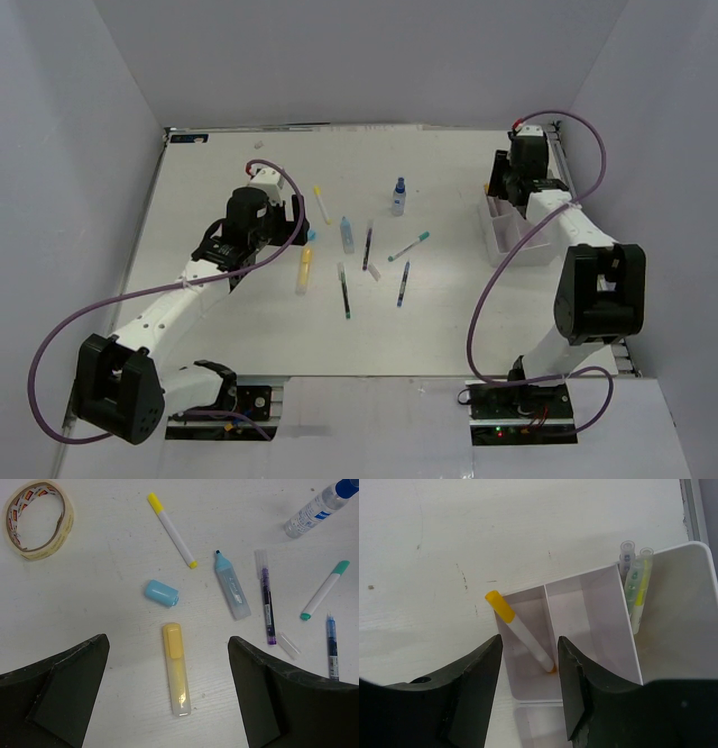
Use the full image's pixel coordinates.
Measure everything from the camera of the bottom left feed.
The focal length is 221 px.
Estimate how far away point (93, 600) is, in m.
0.288
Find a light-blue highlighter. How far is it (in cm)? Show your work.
Location: (231, 587)
Edge pixels: (216, 550), (244, 618)
Apparent size = √((244 - 216)² + (618 - 550)²) = 74 px
Actual size ≈ 10.4 cm
Depth = focal length · actual size / apparent size = 221 · 10.4 / 74 = 31.1 cm
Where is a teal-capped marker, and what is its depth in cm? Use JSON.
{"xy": [325, 589], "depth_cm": 33.8}
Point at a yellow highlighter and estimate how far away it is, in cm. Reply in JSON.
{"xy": [177, 669], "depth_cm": 28.1}
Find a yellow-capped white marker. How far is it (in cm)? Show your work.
Location: (171, 529)
Edge pixels: (150, 494), (194, 567)
Apparent size = √((194 - 150)² + (567 - 494)²) = 85 px
Actual size ≈ 12.3 cm
Depth = focal length · actual size / apparent size = 221 · 12.3 / 85 = 32.0 cm
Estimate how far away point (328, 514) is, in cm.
28.2
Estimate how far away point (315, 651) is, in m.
0.324
